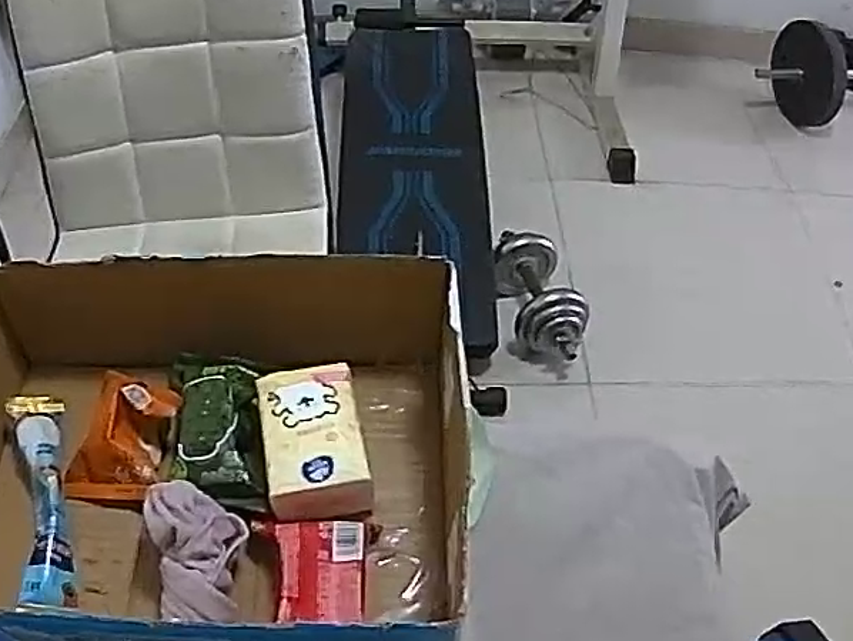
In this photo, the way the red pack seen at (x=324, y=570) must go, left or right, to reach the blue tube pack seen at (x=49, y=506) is left.
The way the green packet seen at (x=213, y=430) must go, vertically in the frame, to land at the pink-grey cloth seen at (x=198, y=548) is down.
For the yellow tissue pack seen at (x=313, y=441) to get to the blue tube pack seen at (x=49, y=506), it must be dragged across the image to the left.
